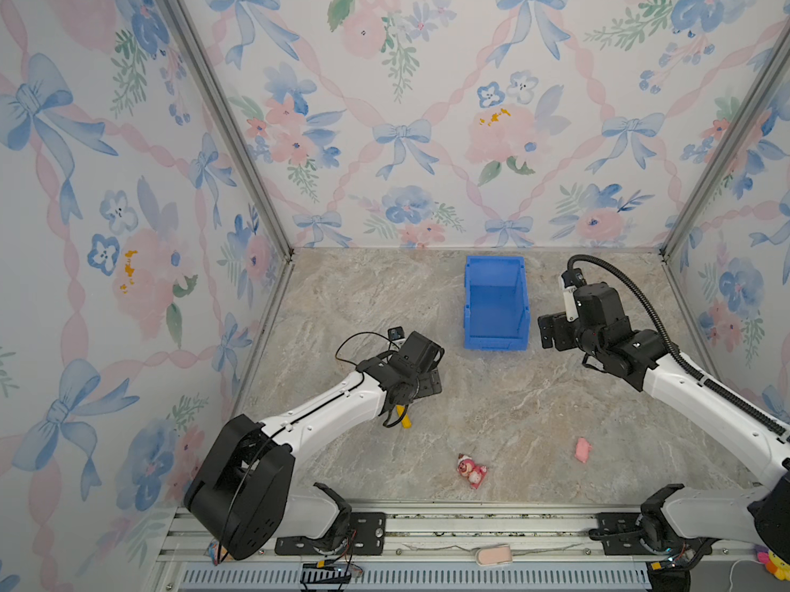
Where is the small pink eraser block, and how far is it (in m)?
(583, 448), 0.837 m
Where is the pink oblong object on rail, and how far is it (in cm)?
(494, 555), 71.3 cm
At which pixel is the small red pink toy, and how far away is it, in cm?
(475, 473), 79.5 cm
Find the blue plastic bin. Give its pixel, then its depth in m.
(489, 281), 1.112 m
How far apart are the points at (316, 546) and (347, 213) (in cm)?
81.5
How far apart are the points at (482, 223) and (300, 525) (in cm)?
87.4
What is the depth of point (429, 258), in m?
1.21
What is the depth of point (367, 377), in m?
0.60
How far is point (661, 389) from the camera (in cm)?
54.1
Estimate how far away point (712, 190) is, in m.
1.05
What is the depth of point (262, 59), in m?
0.84
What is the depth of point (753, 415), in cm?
46.6
